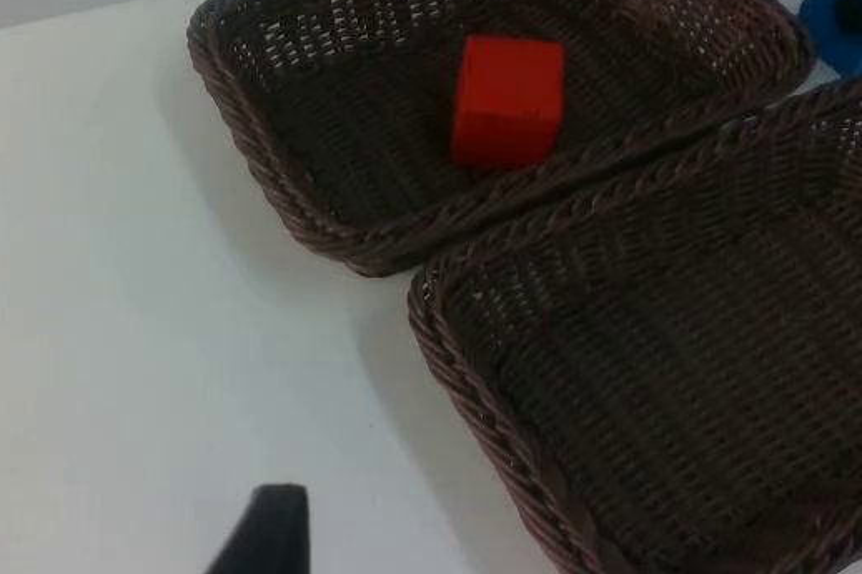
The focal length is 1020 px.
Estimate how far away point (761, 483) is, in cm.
45.1
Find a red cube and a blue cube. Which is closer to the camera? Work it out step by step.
Red cube: pixel (511, 100), depth ≈ 51.0 cm
Blue cube: pixel (837, 9), depth ≈ 57.8 cm
Depths: 51.0 < 57.8
Closer: red cube
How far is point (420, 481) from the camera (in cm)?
47.1
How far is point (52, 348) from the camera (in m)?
0.516
